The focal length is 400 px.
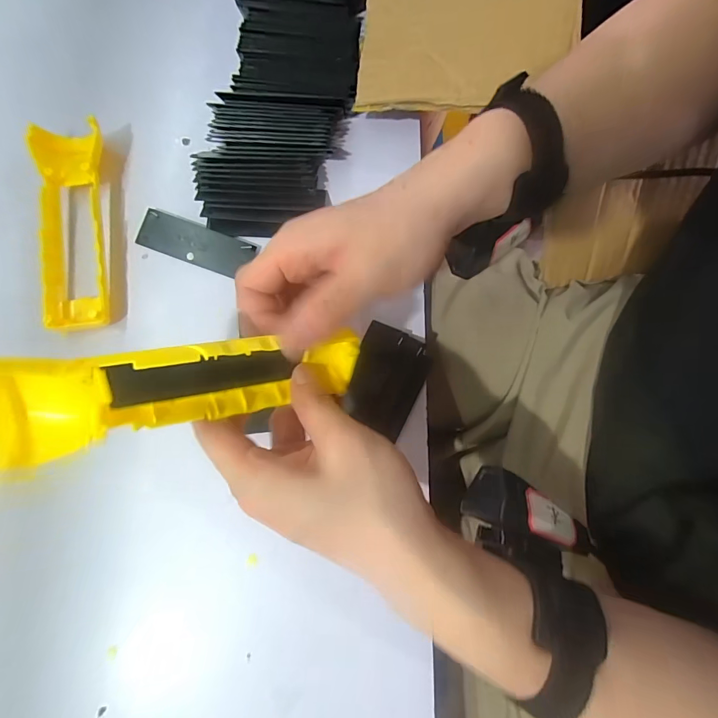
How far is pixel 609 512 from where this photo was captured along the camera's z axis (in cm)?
24.7

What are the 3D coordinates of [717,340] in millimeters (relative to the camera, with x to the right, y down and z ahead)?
(181, -9, 202)

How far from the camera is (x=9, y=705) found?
0.27m

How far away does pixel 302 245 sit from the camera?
7.86 inches

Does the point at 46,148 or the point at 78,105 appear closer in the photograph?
the point at 46,148

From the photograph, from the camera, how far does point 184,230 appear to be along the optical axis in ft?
1.02

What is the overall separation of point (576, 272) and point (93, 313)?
0.38m

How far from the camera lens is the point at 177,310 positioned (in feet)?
1.02

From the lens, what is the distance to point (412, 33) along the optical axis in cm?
29.6

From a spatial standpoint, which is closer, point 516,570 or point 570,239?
point 516,570

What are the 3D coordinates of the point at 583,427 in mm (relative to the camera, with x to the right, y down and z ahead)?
(163, 50, 290)

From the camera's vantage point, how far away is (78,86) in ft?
1.16

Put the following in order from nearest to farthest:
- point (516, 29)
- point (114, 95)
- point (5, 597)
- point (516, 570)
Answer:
1. point (516, 570)
2. point (516, 29)
3. point (5, 597)
4. point (114, 95)

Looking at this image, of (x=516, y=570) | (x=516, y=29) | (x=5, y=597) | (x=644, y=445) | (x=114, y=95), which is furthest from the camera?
(x=114, y=95)

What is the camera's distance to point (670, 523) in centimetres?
22.0

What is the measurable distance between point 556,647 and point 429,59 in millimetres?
365

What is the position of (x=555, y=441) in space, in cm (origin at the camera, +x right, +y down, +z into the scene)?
(14.9, 6.3, 30.3)

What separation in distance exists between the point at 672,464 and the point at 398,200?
207 millimetres

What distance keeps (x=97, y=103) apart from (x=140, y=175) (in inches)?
3.59

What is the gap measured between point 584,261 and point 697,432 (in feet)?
0.58

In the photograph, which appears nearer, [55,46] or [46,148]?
[46,148]

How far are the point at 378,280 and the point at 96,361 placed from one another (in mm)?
123

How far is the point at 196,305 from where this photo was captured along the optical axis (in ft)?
1.01
